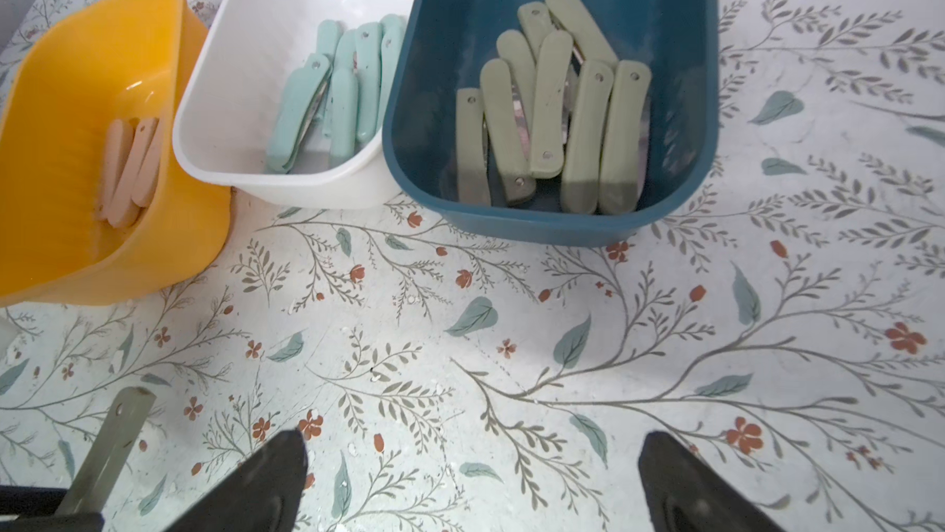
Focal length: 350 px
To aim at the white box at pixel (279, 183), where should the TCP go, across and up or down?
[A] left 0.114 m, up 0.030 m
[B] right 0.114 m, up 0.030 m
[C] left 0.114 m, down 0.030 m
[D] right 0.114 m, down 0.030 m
A
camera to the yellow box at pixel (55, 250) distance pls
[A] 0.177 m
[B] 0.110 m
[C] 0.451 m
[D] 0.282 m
D
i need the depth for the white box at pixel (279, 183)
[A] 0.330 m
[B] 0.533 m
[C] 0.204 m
C
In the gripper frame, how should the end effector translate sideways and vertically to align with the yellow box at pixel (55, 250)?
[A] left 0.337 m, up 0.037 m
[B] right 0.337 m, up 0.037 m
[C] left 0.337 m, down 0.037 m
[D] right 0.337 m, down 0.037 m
C
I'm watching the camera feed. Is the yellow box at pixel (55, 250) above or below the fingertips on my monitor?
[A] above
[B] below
A
